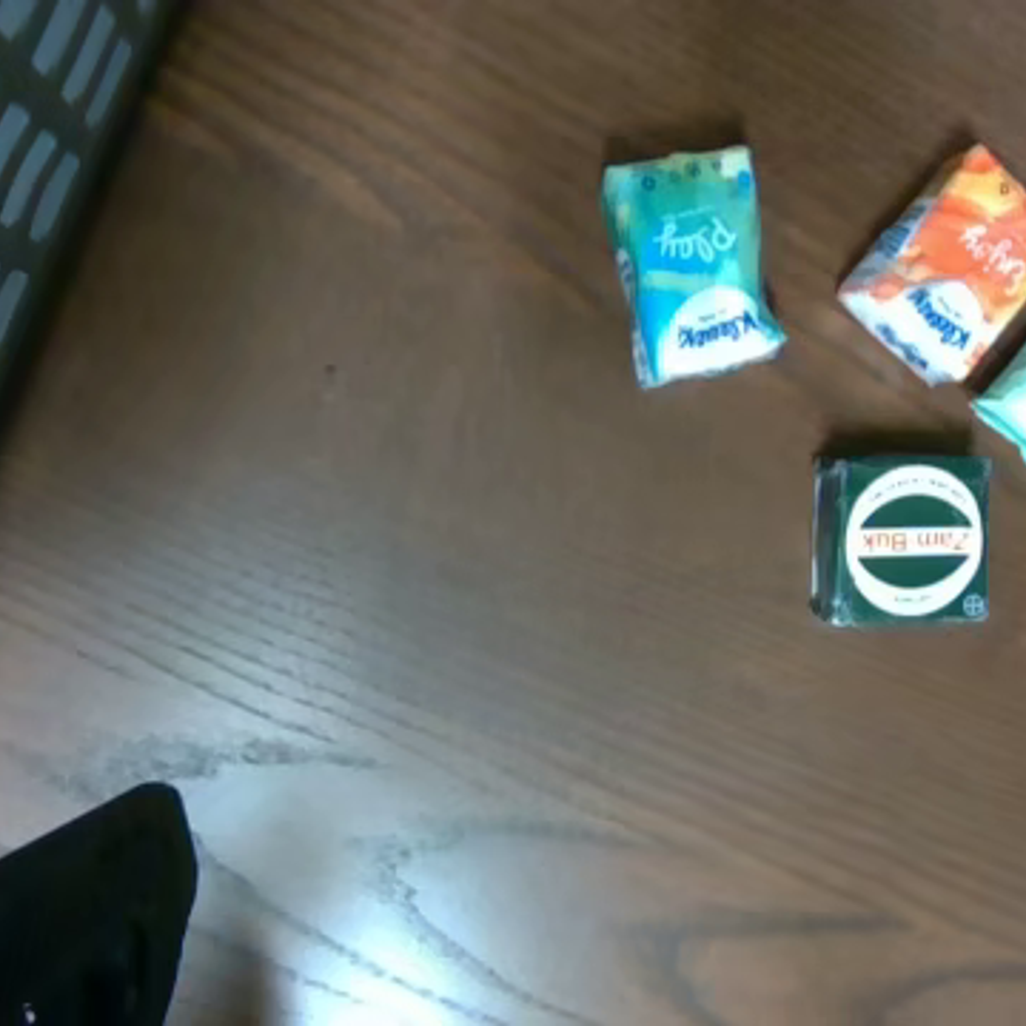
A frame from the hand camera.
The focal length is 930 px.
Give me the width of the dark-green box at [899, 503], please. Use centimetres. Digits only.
6.6
